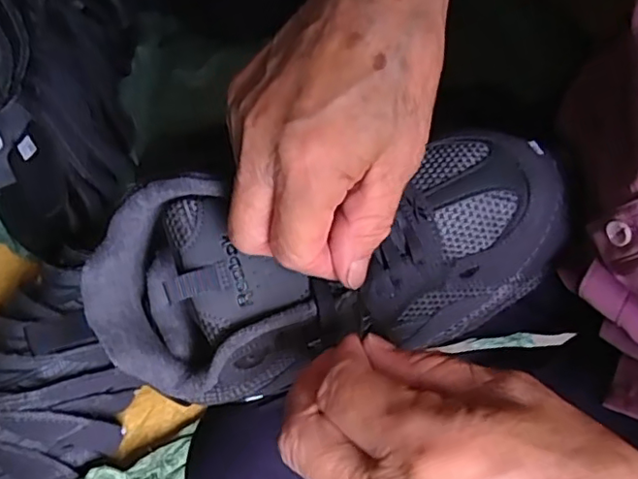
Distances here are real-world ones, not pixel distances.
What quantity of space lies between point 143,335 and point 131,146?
600 millimetres

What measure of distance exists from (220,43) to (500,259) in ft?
2.724

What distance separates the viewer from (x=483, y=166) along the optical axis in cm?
30.1

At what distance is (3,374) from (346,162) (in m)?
0.562

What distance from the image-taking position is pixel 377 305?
28.7 cm

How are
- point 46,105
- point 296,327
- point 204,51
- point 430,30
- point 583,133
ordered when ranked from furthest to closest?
point 204,51
point 46,105
point 583,133
point 296,327
point 430,30

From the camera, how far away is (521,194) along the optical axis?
11.75 inches

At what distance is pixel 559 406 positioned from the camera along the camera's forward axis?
0.198 meters

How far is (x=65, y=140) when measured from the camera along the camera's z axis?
78.0 centimetres

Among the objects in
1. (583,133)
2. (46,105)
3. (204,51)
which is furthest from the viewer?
(204,51)

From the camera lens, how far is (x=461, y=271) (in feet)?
0.998

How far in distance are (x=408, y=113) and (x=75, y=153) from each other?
671 millimetres

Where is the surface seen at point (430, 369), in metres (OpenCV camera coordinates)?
(0.042, 0.049, 0.221)

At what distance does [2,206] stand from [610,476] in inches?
35.28

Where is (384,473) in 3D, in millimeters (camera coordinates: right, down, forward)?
(21, 74, 187)

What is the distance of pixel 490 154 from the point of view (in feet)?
1.000

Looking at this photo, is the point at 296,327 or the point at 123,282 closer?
the point at 296,327

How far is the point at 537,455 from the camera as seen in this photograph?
7.06 inches

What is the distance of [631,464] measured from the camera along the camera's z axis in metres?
0.183

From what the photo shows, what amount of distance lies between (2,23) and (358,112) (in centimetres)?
60.8

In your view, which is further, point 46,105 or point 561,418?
point 46,105

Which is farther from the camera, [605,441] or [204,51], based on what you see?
[204,51]

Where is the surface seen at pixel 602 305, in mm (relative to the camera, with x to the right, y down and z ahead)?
(150, 35, 311)
